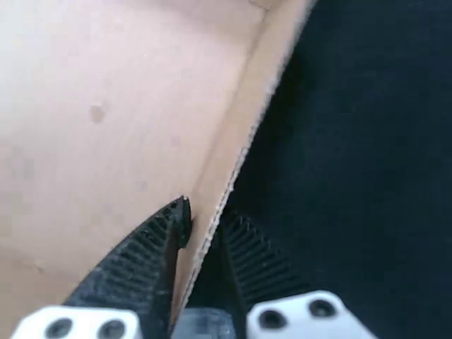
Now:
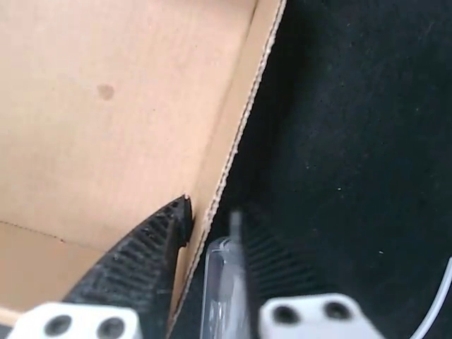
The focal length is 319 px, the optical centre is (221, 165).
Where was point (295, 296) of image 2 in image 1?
on the gripper
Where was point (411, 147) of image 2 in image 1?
[375, 236]
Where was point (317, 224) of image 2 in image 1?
hidden
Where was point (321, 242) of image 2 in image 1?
hidden
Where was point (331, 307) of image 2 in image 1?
on the gripper
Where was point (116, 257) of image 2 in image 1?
on the gripper
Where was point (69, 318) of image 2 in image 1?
on the gripper
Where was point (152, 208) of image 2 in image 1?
hidden
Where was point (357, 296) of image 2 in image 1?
out of view
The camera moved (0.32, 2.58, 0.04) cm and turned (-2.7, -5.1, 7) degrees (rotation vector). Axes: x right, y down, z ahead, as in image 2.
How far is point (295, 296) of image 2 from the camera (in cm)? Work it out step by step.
Same point in image 1: it moves with the camera, so can't triangulate
Depth ≈ 8.3 cm
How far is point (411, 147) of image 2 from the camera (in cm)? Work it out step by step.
Same point in image 1: (375, 236)
Lens distortion: small
With the camera's turn undone = (375, 236) rotated by (2.7, 5.1, -7) degrees = (417, 202)
Shift in y = 202 - 147 = 55 px
Pixels from centre = 202 - 165 = 37 px
Depth = (focal length · move down - pixels from centre · move ahead) / shift = (319 · 2.58 - 37 · 0.04) / 55 = (823.02 - 1.48) / 55 = 821.54 / 55 = 14.9 cm
